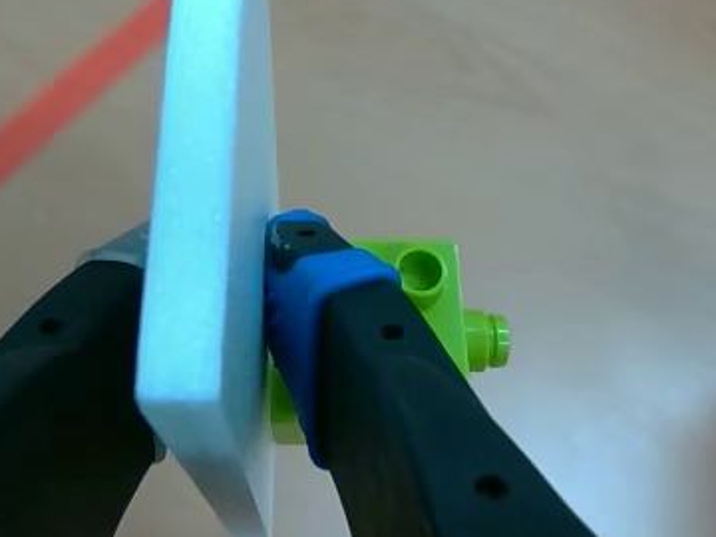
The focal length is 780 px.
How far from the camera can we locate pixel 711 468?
0.855 ft

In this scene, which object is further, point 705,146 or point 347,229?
point 705,146

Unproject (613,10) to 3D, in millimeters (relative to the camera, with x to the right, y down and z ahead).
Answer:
(124, -126, 377)

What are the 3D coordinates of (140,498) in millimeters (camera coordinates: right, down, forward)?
(-64, 67, 228)

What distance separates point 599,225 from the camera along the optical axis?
1.004ft

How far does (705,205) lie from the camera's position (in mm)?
320

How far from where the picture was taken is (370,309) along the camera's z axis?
95mm

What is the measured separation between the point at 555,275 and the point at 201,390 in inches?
9.42

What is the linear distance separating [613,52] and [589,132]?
0.055 meters

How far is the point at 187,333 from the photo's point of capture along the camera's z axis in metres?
0.070

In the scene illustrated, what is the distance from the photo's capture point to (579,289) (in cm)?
29.0

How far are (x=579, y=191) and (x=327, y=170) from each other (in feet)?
0.333

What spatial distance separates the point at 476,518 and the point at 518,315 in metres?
0.222

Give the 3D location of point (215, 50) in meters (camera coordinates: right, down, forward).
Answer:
(-0.014, -0.022, 0.078)

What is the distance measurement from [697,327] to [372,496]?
0.778 feet

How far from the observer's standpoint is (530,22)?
36.4 centimetres

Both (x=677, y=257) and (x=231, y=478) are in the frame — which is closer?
(x=231, y=478)

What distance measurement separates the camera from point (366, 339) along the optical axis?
88 mm

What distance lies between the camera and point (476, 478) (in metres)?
0.067

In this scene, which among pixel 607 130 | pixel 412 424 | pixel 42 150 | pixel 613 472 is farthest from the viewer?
pixel 607 130

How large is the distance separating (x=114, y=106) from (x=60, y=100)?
0.070ft

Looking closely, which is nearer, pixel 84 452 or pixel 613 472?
pixel 84 452

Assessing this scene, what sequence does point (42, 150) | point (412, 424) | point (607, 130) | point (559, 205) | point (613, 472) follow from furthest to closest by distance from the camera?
1. point (607, 130)
2. point (559, 205)
3. point (42, 150)
4. point (613, 472)
5. point (412, 424)
